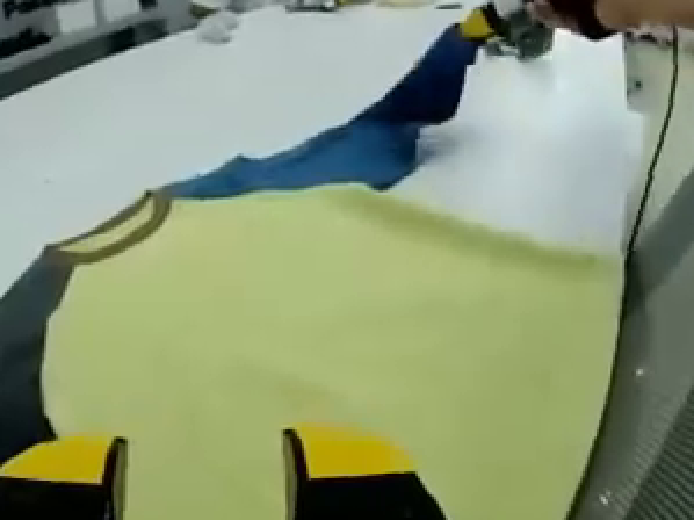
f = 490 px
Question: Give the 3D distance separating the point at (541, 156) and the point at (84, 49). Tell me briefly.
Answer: That's roughly 284.1 cm.

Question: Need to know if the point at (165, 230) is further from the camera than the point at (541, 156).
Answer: No

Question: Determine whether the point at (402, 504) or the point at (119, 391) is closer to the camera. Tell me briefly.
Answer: It looks like the point at (402, 504) is nearer.

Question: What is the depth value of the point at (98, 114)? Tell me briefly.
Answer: Looks like 70.6 cm.

